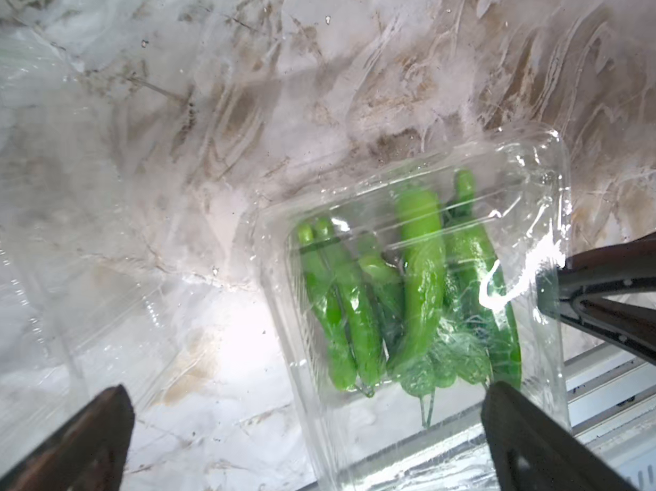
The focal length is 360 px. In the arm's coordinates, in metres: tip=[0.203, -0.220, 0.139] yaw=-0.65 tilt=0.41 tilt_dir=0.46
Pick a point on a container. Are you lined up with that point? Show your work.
Container: at (391, 454)
Where the gripper would land: (271, 263)
Error right in the image ≈ 0.082 m
Error up in the image ≈ -0.132 m
Image right, in the arm's axes = (cos(yaw), sin(yaw)) = (cos(-0.65), sin(-0.65)) = (0.796, -0.605)
Image up, in the arm's axes = (-sin(yaw), cos(yaw)) = (0.605, 0.796)
Move = error right × image right + error up × image up = 0.082 × (0.796, -0.605) + (-0.132) × (0.605, 0.796) = (-0.015, -0.155) m
Goal = tip + move = (0.203, -0.220) + (-0.015, -0.155) = (0.188, -0.375) m
Length of the move = √((-0.015)² + (-0.155)²) = 0.156 m
Lined up (within 0.02 m)? 0.156 ≥ 0.02, so no
